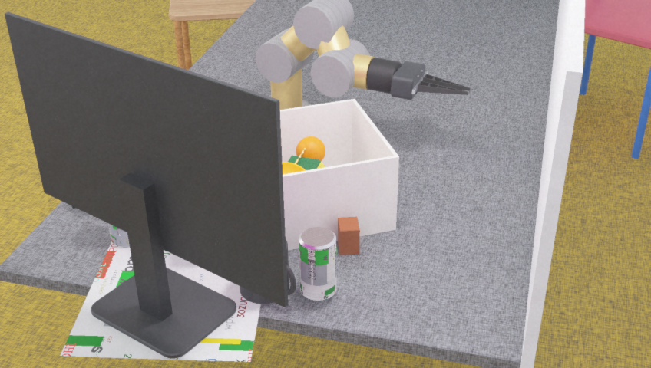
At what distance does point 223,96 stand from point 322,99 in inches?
41.99

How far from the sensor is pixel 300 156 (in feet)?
5.621

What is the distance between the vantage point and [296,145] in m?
1.835

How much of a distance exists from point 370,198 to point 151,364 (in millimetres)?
941

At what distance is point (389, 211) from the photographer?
5.510 feet

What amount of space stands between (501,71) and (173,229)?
1.276 meters

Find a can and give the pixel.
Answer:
(318, 263)

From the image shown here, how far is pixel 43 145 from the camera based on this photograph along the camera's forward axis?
1.490 m

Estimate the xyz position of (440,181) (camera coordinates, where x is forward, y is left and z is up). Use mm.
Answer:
(1863, -252, 6)

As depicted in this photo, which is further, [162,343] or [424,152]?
[424,152]

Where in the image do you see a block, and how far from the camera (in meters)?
(348,235), 1.615 meters

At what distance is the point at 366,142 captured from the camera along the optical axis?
1.776 m

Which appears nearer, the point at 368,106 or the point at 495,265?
the point at 495,265

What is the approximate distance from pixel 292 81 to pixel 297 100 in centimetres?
5.6

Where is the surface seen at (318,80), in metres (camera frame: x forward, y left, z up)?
(1.882, 0.016, 0.229)

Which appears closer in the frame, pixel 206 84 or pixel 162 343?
pixel 206 84

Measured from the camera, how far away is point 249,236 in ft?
4.126

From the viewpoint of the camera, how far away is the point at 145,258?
1407mm

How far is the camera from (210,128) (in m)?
1.200
